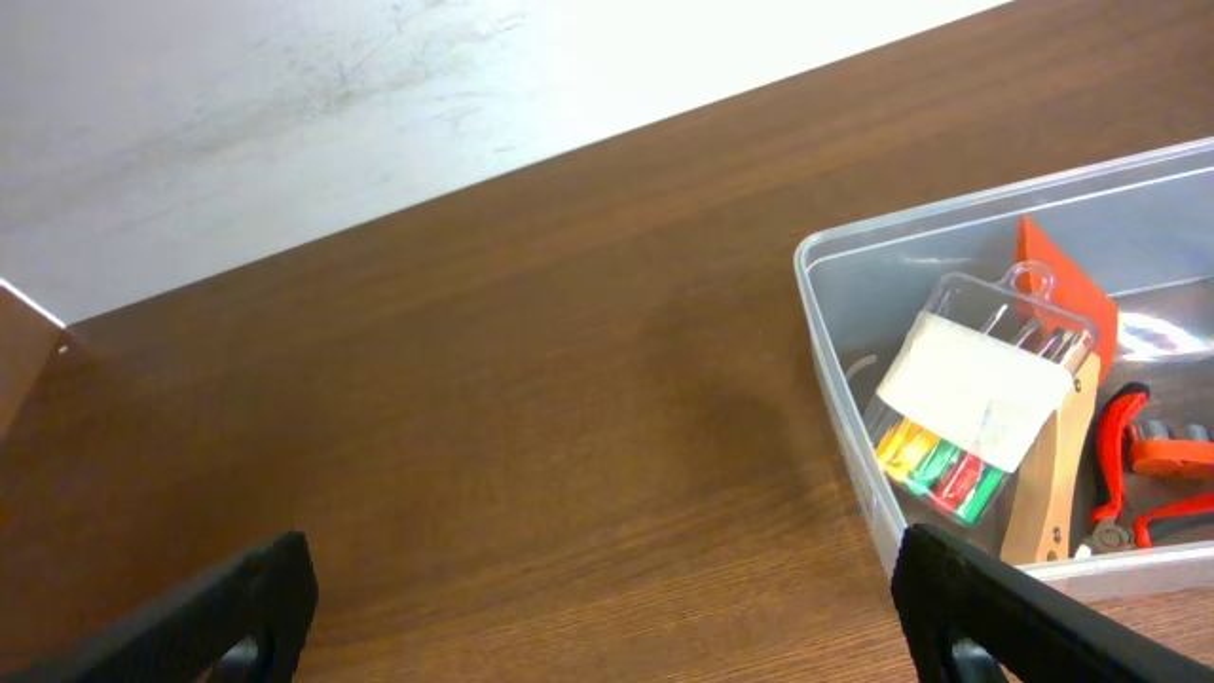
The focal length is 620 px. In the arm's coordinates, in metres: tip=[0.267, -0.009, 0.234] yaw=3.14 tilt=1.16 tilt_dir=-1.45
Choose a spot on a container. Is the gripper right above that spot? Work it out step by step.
Container: pixel (1123, 209)
Spot straight below the gripper: below the picture
Error right in the picture ≈ 0.233 m
Error up in the picture ≈ 0.223 m
Picture right, in the arm's axes = (cos(yaw), sin(yaw)) = (cos(3.14), sin(3.14)) = (-1.000, 0.002)
Picture up, in the arm's axes = (-sin(yaw), cos(yaw)) = (-0.002, -1.000)
Move = error right * picture right + error up * picture up = 0.233 * (-1.000, 0.002) + 0.223 * (-0.002, -1.000) = (-0.233, -0.223) m
Target = tip + move = (0.267, -0.009) + (-0.233, -0.223) = (0.034, -0.232) m
Distance to move = sqrt((-0.233)^2 + (-0.223)^2) = 0.323 m
Lined up (within 0.02 m)? 0.323 >= 0.02, so no
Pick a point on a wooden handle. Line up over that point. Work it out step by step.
Wooden handle: pixel (1034, 541)
Spot straight below the gripper: below the picture
Error right in the picture ≈ 0.143 m
Error up in the picture ≈ 0.072 m
Picture right, in the arm's axes = (cos(yaw), sin(yaw)) = (cos(3.14), sin(3.14)) = (-1.000, 0.002)
Picture up, in the arm's axes = (-sin(yaw), cos(yaw)) = (-0.002, -1.000)
Move = error right * picture right + error up * picture up = 0.143 * (-1.000, 0.002) + 0.072 * (-0.002, -1.000) = (-0.143, -0.072) m
Target = tip + move = (0.267, -0.009) + (-0.143, -0.072) = (0.124, -0.081) m
Distance to move = sqrt((-0.143)^2 + (-0.072)^2) = 0.160 m
Lined up to begin with (within 0.02 m)? 0.160 >= 0.02, so no
